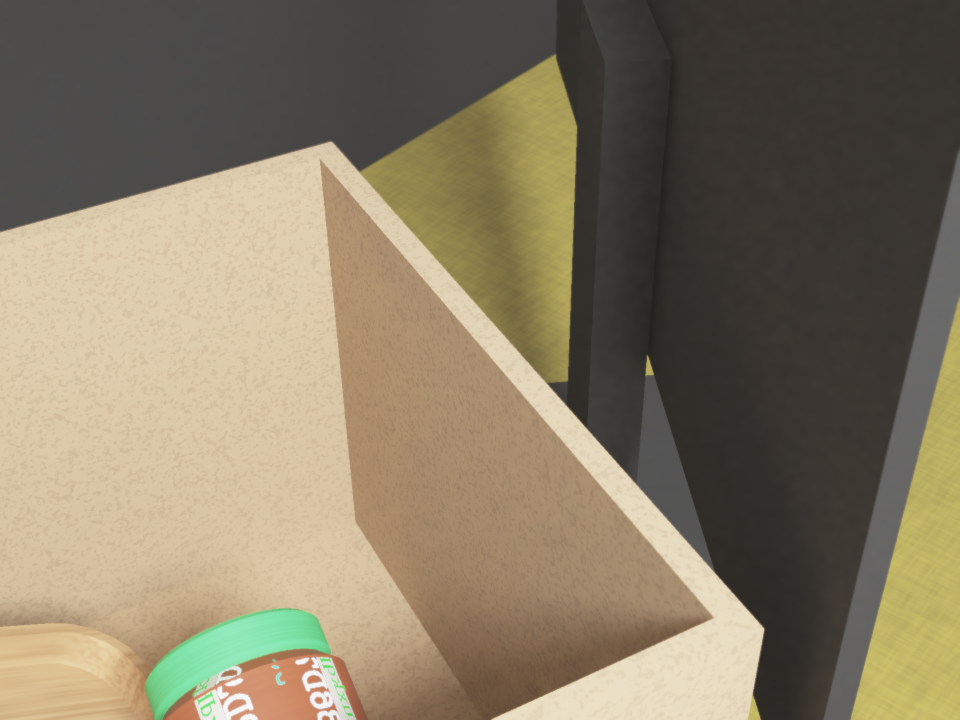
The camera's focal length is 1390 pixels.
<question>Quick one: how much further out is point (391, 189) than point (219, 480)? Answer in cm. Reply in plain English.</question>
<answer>About 31.2cm.</answer>
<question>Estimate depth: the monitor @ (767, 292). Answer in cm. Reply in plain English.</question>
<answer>Around 42.0cm.</answer>
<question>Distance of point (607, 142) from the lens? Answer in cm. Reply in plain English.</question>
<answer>Depth: 53.7cm.</answer>
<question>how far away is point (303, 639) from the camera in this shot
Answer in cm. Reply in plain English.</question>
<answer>I'd estimate 45.6cm.</answer>
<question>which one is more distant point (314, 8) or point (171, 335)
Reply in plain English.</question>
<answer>Point (314, 8) is deeper.</answer>
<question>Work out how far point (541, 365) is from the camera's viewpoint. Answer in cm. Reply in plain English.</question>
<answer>I'd say 81.9cm.</answer>
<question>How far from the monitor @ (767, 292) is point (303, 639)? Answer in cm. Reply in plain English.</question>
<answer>That's roughly 18.6cm.</answer>
